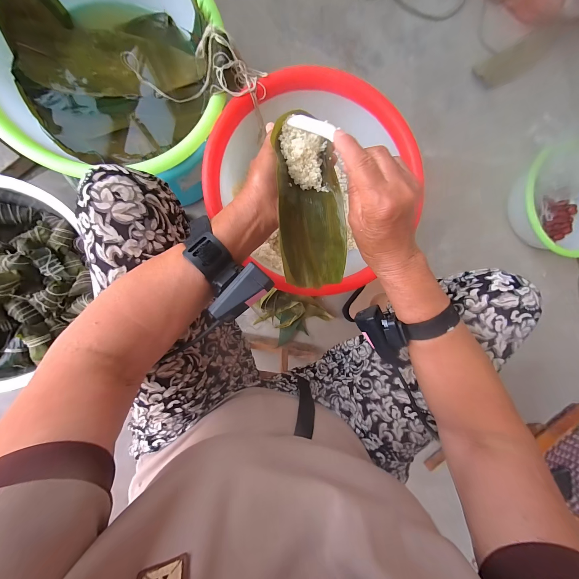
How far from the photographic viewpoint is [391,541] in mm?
171

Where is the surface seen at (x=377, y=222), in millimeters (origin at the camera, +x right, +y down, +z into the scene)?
(82, -63, 227)

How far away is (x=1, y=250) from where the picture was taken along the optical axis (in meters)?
0.577

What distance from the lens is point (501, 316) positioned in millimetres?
297

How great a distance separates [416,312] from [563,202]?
127.7 cm

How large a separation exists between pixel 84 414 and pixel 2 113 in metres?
0.474

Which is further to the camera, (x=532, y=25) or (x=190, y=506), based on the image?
(x=532, y=25)

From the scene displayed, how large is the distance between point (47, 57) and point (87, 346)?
1.858ft

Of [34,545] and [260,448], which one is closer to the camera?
[34,545]

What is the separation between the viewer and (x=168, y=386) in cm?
29.7

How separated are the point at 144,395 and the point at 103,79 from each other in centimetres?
54.9

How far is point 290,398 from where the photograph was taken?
328 mm

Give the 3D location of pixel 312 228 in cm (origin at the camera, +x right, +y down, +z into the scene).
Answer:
(2.9, -7.5, 29.9)

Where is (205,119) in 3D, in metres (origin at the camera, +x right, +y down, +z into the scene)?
(-0.134, -0.271, 0.387)

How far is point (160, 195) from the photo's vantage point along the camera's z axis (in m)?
0.270

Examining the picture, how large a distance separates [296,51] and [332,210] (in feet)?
2.605

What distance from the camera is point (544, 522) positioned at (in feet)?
0.620

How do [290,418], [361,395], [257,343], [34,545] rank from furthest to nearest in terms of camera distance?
[257,343] > [361,395] > [290,418] > [34,545]

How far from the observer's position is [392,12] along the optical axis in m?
0.871

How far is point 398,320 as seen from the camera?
0.280 m

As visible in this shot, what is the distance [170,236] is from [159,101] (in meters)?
0.336

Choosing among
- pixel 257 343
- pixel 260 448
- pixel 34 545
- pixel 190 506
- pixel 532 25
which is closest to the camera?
pixel 34 545

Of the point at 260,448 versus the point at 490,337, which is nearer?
the point at 260,448
